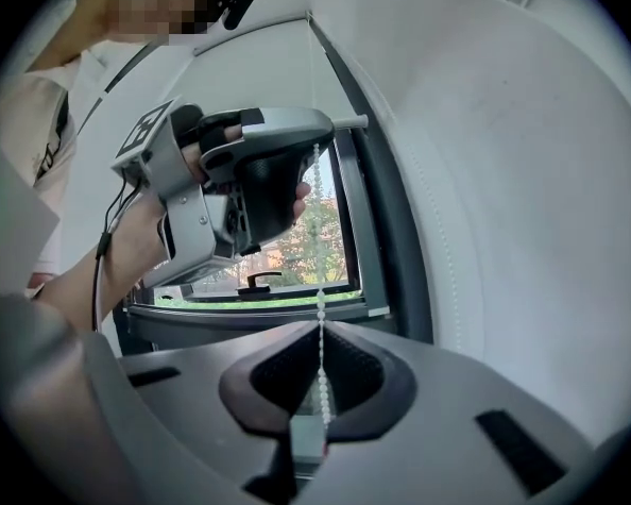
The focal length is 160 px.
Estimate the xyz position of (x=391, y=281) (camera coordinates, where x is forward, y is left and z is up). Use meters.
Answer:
(0.226, -0.114, -0.044)

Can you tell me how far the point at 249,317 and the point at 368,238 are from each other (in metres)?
0.232

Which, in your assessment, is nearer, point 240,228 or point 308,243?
point 240,228

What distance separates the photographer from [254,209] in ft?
0.450

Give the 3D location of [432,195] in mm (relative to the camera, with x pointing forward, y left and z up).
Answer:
(148, -132, 63)

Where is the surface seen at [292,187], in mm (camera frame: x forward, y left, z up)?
(137, 21, 58)

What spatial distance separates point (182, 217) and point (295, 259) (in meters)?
0.410

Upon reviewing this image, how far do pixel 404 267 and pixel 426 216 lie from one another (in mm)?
72

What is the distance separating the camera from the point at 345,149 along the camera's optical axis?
264 mm

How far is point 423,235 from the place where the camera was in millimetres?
185

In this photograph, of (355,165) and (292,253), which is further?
(292,253)

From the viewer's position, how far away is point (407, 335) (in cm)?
18.9

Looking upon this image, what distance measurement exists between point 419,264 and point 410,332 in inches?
3.62

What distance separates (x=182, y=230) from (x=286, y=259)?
413 mm

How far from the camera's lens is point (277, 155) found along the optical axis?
0.118 metres

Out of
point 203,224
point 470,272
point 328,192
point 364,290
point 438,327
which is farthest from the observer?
point 328,192

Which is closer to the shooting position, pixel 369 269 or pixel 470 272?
pixel 470 272

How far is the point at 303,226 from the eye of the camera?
1.567ft

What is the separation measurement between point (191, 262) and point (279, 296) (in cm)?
43.3

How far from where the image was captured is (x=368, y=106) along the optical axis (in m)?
0.231

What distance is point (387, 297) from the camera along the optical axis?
0.226 metres

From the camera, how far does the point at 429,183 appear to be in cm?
14.8

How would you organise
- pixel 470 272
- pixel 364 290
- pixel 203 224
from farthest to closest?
1. pixel 364 290
2. pixel 470 272
3. pixel 203 224
